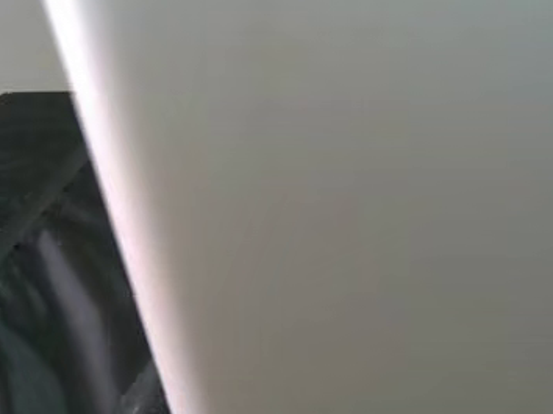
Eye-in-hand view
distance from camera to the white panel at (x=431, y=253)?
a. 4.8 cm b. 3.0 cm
a
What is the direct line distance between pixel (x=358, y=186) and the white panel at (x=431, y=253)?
0.8 cm.
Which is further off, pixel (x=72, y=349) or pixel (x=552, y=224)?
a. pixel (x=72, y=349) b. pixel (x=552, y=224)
a
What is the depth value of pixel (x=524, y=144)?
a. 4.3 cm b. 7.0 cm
a
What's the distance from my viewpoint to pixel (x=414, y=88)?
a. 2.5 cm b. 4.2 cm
b
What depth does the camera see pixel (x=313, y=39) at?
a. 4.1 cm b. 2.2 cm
a
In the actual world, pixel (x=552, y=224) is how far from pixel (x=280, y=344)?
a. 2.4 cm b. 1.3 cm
a
